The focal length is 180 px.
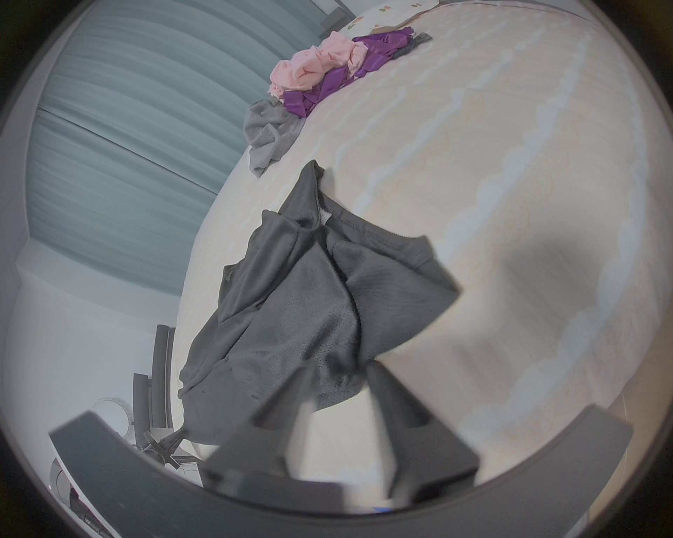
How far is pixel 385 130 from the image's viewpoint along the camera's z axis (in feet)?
0.486

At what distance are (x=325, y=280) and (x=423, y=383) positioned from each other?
0.095 meters

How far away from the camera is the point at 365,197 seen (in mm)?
137

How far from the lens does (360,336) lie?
0.391ft

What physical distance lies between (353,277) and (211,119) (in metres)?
1.660

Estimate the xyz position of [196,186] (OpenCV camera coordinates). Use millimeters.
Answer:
(-1209, -711, 1245)

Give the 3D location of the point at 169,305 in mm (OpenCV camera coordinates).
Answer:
(-2281, 495, 1915)

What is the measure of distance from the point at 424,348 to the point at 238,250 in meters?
0.311

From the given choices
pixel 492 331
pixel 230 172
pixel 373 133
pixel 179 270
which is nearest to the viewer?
pixel 492 331

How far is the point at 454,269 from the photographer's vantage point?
0.268 feet

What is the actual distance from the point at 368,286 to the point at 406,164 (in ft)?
0.314

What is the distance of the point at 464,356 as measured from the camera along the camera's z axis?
0.221 feet

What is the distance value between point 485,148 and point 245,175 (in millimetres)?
619

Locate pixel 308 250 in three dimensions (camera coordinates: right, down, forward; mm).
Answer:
(-24, -17, 159)

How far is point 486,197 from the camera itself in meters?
0.078

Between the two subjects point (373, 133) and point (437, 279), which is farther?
point (373, 133)

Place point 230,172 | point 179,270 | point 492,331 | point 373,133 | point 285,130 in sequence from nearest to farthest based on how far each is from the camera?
point 492,331 < point 373,133 < point 285,130 < point 230,172 < point 179,270

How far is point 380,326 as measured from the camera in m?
0.111

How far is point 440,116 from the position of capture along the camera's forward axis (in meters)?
0.110

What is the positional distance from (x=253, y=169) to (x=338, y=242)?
1.095 feet

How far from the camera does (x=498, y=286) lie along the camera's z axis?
6.6cm

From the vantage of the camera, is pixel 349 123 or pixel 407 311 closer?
pixel 407 311

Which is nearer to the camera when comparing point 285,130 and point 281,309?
point 281,309
